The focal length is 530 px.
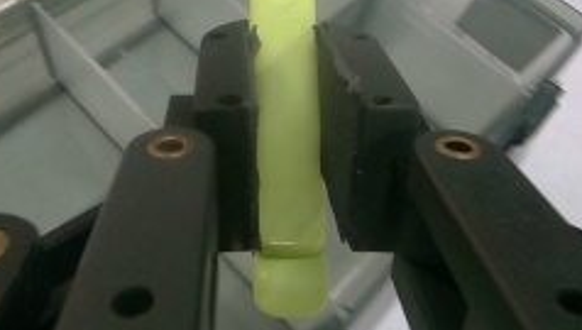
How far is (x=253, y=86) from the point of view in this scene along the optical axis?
8.9 centimetres

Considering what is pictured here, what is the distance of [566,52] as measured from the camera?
191mm

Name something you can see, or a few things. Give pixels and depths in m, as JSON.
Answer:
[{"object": "yellow-green clip", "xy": [287, 130], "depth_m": 0.108}, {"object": "compartment box", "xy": [101, 81], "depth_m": 0.150}]

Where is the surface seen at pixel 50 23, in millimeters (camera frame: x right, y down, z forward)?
(-72, -42, 150)

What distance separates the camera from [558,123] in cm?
23.1

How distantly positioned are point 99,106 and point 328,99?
95mm

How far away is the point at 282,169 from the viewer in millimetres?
107

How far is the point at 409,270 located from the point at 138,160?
4.4cm

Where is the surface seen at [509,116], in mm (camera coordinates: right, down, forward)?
(71, -16, 180)

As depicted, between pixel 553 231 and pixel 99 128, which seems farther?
pixel 99 128

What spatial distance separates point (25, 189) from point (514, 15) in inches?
7.52

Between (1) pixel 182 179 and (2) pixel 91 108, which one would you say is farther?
(2) pixel 91 108

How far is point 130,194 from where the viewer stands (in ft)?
0.223

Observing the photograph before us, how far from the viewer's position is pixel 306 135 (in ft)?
0.357

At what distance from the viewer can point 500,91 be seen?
0.601ft

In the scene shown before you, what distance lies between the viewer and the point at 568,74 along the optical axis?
24.5 centimetres

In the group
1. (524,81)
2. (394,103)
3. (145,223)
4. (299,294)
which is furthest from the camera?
(524,81)

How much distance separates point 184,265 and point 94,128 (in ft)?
0.454
